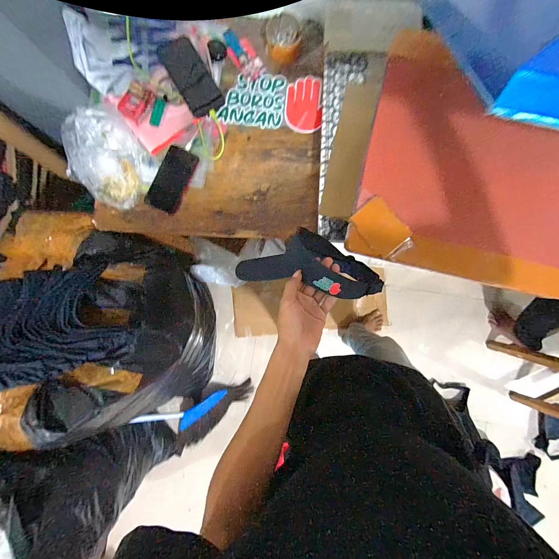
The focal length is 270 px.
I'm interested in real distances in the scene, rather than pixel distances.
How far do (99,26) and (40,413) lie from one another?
834 millimetres

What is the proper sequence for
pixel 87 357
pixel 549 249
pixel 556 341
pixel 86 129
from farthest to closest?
pixel 556 341 > pixel 87 357 > pixel 86 129 > pixel 549 249

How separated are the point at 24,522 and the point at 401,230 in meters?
0.929

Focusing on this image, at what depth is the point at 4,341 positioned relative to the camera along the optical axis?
0.491 meters

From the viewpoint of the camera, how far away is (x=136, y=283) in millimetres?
657

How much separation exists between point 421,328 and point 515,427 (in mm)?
688

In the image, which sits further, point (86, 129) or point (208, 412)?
point (208, 412)

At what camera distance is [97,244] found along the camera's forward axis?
24.04 inches

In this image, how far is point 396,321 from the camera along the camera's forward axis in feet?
4.321

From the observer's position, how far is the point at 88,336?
562 millimetres

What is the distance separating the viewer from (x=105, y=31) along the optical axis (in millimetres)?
596

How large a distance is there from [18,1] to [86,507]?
3.714 feet

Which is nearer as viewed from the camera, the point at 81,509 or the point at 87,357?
the point at 87,357

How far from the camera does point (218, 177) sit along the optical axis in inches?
25.02

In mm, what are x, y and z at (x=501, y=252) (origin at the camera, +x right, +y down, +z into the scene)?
(386, -46, 463)

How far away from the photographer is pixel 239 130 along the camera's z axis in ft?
2.093

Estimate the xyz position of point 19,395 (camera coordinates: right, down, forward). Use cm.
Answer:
(-56.1, 25.1, 57.5)

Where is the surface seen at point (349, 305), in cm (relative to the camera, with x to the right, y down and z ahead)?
(35.1, 12.9, 132.9)

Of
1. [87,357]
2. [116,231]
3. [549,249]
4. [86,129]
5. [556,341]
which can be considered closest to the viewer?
[549,249]

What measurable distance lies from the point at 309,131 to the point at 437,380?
1.312 meters

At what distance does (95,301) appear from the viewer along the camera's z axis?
586 mm

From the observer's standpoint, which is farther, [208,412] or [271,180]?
[208,412]

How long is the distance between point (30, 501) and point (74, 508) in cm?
13.7
